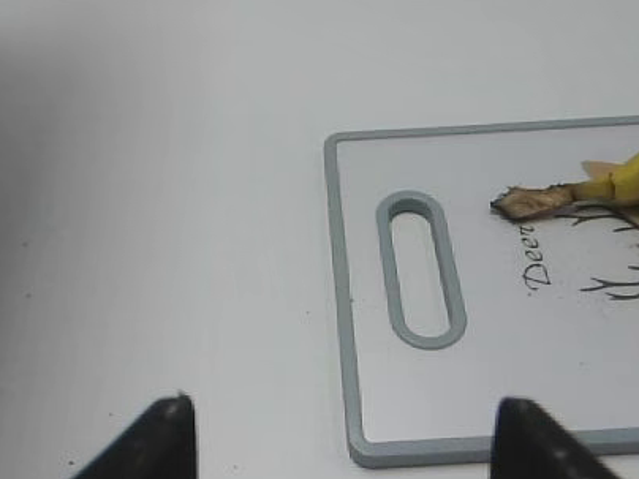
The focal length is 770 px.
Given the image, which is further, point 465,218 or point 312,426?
point 465,218

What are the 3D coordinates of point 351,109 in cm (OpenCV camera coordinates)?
(2.2, -8.8, 52.7)

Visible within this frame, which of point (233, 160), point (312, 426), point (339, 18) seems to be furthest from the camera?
point (339, 18)

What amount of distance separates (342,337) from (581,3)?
358 millimetres

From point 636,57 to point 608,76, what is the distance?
0.104 ft

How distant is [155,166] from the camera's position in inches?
19.56

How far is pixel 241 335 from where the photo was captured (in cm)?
41.0

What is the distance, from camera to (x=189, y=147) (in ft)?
1.666

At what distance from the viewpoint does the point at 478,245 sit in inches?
17.32

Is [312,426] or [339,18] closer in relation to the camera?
[312,426]

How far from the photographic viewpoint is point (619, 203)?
0.445m

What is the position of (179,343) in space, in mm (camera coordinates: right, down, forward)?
(-74, 55, 409)

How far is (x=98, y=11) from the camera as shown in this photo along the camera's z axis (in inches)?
24.07

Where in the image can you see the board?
(366, 369)

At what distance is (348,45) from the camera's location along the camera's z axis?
1.887 feet

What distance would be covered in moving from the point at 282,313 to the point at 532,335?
13.2 cm

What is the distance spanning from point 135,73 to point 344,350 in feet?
0.918

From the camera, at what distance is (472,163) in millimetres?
484
